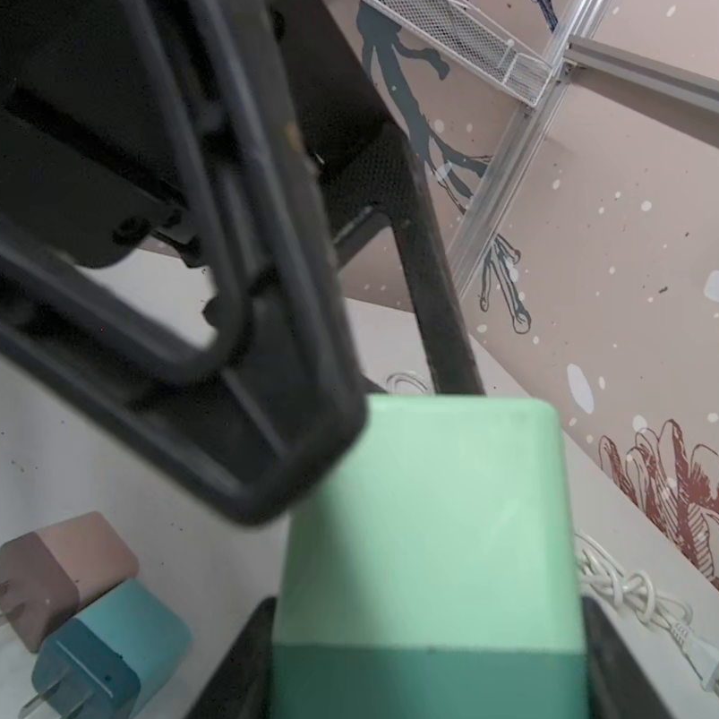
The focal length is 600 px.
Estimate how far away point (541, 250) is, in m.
0.871
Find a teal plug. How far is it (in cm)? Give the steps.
Pixel: (111, 657)
Edges: (58, 629), (140, 707)
Size in pixels = sqrt((140 - 58)**2 + (707 - 629)**2) = 113 px
Real size ~ 4.4 cm
Distance from the camera = focal length * real size / size in pixels = 600 * 4.4 / 113 = 23.4 cm
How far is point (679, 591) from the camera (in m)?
0.554
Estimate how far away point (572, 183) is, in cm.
85.3
